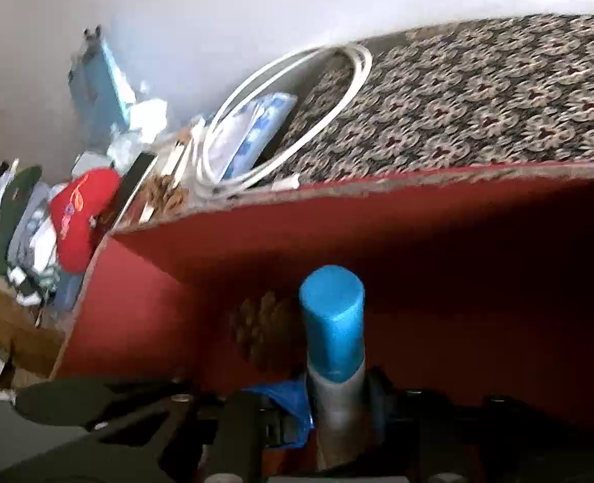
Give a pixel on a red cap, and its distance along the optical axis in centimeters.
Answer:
(80, 217), 57.7 centimeters

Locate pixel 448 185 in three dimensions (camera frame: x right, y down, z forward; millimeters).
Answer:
(46, -18, 110)

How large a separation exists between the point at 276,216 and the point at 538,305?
5.11 inches

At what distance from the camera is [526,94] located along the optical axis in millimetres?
259

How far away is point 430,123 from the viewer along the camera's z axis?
0.30 m

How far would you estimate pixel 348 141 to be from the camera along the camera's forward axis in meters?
0.35

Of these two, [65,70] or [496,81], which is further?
[65,70]

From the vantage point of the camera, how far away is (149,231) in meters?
0.21

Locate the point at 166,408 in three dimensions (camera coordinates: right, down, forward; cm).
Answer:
(-3.2, 3.9, 8.1)

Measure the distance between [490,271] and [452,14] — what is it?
0.37 m

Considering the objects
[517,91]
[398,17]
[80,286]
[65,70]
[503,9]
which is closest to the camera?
[517,91]

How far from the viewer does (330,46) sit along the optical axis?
472 millimetres

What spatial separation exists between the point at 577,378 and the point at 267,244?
0.564 feet

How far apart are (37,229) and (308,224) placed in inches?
25.38

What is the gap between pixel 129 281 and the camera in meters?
0.25

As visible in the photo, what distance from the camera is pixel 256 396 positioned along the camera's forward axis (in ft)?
0.29

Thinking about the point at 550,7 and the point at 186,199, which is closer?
the point at 550,7

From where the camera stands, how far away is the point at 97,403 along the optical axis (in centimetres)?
12.3
